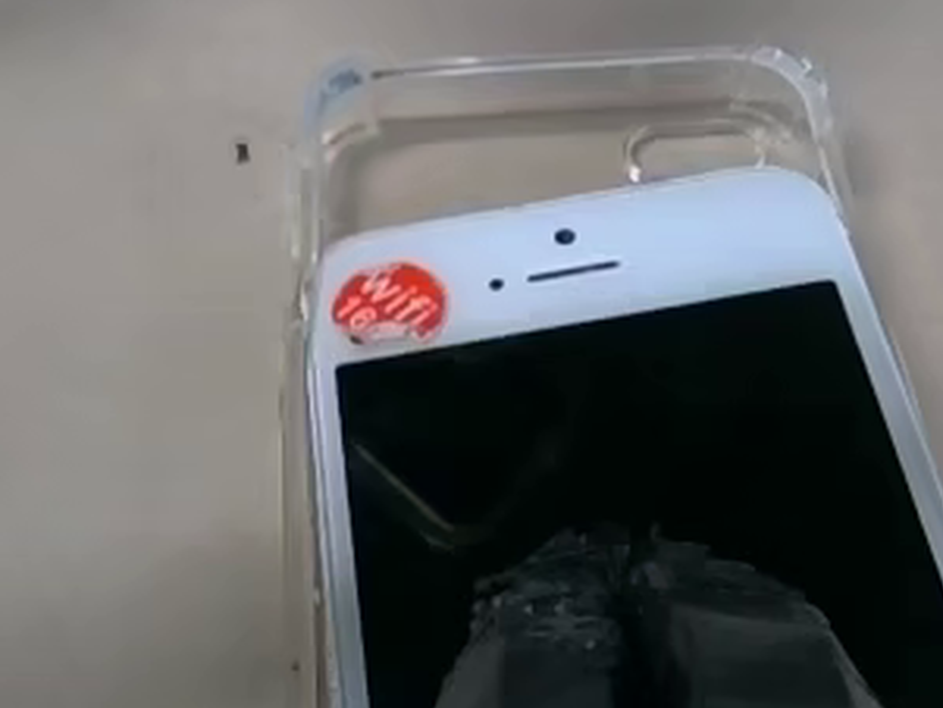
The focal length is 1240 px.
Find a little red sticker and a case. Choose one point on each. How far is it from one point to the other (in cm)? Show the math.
Little red sticker: pixel (390, 299), depth ≈ 12.4 cm
Case: pixel (418, 142), depth ≈ 13.9 cm
Difference across the image ≈ 2.0 cm
Depth difference = 13.9 - 12.4 = 1.5 cm
Total distance = √(difference across the image² + depth difference²) = √(2.0² + 1.5²) = 2.5 cm
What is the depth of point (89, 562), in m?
0.116
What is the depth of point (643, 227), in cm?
12.7
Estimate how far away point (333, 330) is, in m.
0.123
